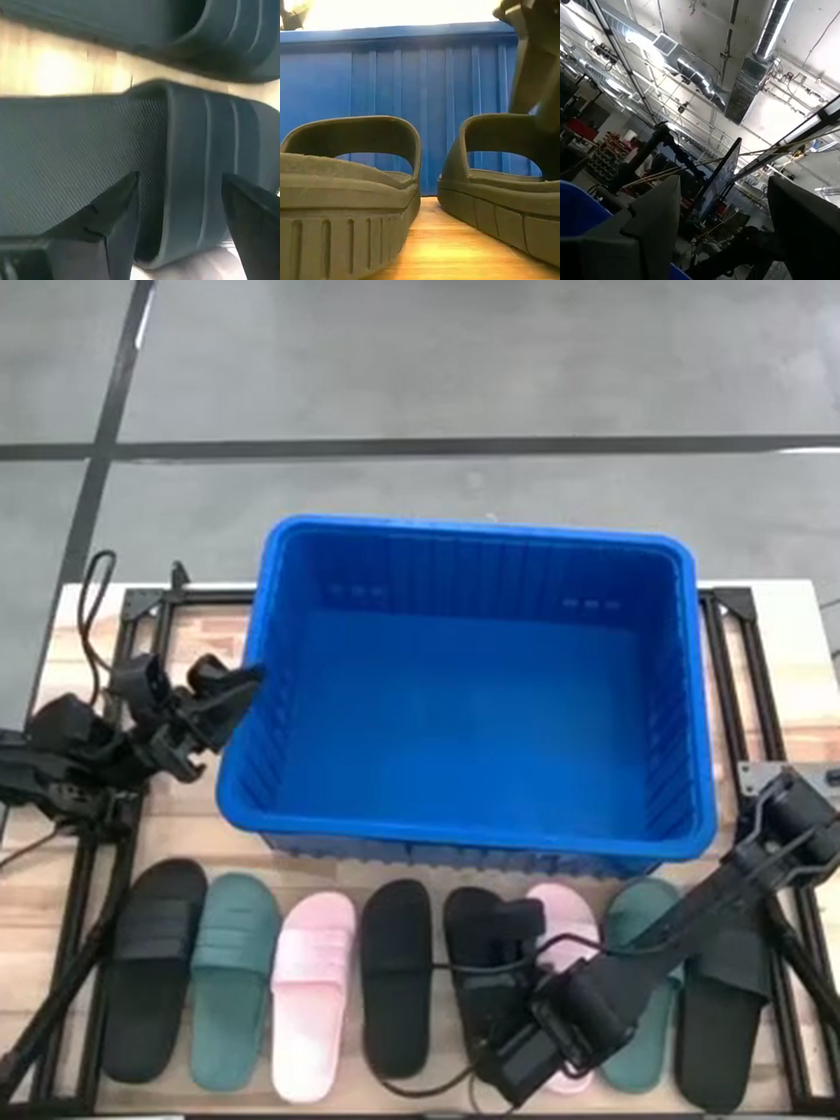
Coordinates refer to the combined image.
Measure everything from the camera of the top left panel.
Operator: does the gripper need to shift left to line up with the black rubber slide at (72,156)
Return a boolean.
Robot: true
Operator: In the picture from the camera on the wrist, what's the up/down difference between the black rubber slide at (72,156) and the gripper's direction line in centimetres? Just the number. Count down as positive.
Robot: -0.3
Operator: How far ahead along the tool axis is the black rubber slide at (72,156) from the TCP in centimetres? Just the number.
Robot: 1.9
